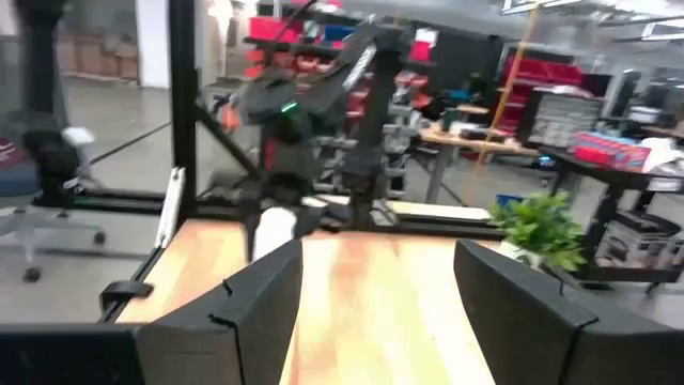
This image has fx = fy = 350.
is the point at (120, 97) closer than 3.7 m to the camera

no

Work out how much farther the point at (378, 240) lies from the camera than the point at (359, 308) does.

~0.21 m

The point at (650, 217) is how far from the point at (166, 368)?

~2.90 m

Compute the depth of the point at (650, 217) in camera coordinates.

~2.17 m

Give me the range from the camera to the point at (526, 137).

~2.44 m

